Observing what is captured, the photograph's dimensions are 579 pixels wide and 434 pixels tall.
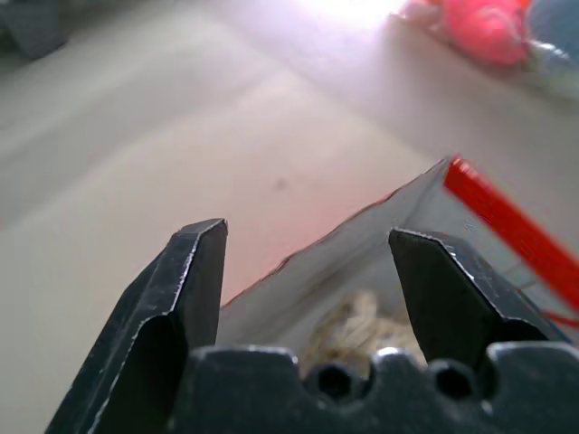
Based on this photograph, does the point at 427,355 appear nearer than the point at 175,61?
Yes

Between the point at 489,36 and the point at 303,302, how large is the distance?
250mm

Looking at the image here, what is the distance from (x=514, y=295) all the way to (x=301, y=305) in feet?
0.487

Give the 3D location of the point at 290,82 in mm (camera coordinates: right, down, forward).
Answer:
(3, -108, 290)

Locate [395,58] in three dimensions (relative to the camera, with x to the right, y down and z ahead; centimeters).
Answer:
(9.7, -13.9, 31.3)

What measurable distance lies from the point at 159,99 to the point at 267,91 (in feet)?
0.275

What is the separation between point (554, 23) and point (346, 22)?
164 mm

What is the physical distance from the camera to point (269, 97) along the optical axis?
0.281 m

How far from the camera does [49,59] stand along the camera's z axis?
0.285 metres

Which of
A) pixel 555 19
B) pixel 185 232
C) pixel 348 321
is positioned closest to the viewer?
pixel 185 232

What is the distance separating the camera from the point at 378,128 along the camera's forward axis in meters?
0.273

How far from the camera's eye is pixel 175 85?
279mm

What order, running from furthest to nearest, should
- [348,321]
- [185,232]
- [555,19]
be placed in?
[555,19] → [348,321] → [185,232]

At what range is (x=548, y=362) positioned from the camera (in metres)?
0.052

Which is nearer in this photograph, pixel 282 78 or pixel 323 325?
pixel 323 325

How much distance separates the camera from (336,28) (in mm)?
326

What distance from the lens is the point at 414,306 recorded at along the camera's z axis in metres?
0.091

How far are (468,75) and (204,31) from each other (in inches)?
9.32

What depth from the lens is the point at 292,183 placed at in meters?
0.244

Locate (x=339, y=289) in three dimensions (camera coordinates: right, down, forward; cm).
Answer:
(3.1, 4.4, 20.7)

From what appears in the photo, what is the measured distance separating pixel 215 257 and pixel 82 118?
22.9cm

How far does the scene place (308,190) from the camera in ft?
0.793

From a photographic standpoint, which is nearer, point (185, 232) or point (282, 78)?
point (185, 232)
